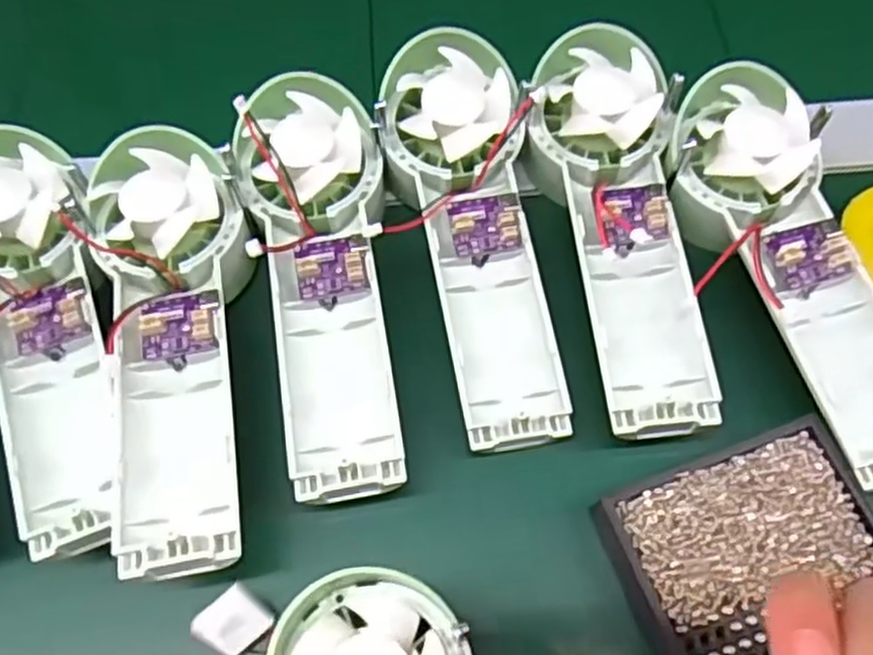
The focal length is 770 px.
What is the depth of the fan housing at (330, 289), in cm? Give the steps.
Endpoints: (292, 71), (366, 498)
Physical size ≈ 17.5 cm
Apparent size = √((366 - 292)² + (498 - 71)²) = 433 px
Distance = focal length · physical size / apparent size = 770 · 17.5 / 433 = 31.1 cm
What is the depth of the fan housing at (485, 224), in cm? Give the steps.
Endpoints: (432, 29), (518, 448)
Physical size ≈ 17.9 cm
Apparent size = √((518 - 432)² + (448 - 29)²) = 428 px
Distance = focal length · physical size / apparent size = 770 · 17.9 / 428 = 32.2 cm
